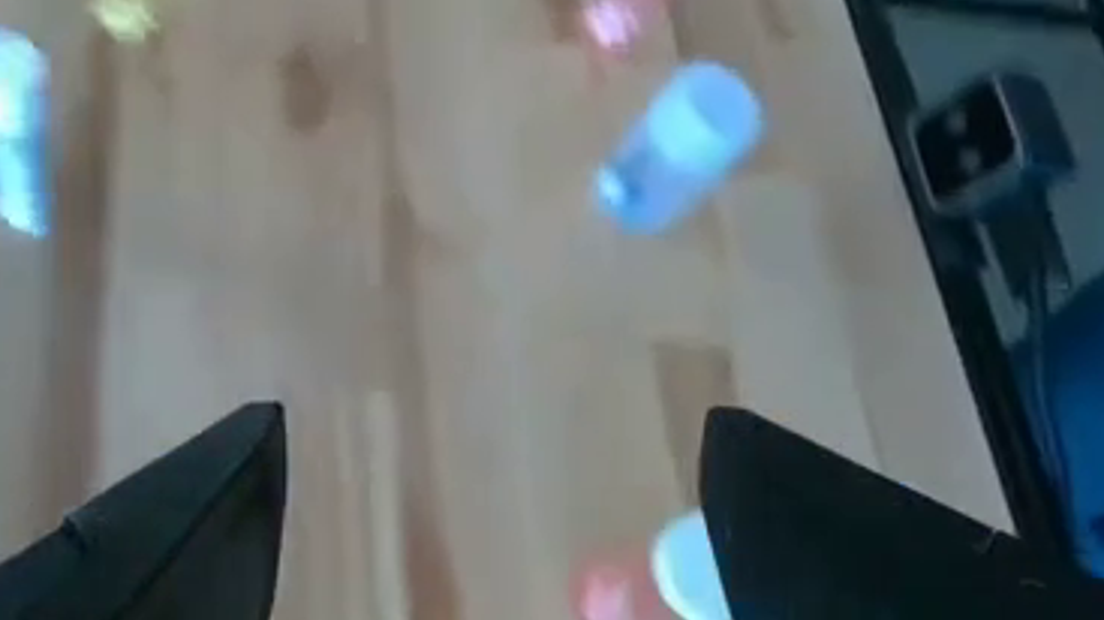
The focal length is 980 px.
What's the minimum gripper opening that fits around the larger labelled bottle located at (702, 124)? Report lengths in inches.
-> 1.3 inches.
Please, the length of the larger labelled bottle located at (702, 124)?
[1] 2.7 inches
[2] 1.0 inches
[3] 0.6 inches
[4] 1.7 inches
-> [1]
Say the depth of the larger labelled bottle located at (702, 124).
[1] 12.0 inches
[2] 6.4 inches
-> [1]
